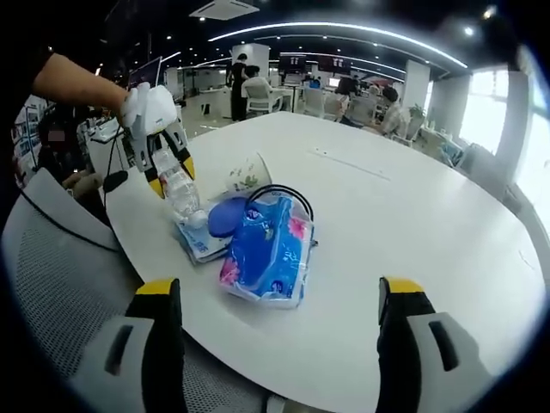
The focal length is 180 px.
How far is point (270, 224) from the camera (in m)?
0.24
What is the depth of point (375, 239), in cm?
29.8
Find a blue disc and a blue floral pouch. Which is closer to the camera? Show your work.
Blue disc: at (224, 217), depth ≈ 30.6 cm
Blue floral pouch: at (264, 271), depth ≈ 19.7 cm
Comparison: 19.7 < 30.6
Closer: blue floral pouch
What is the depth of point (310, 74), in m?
2.75
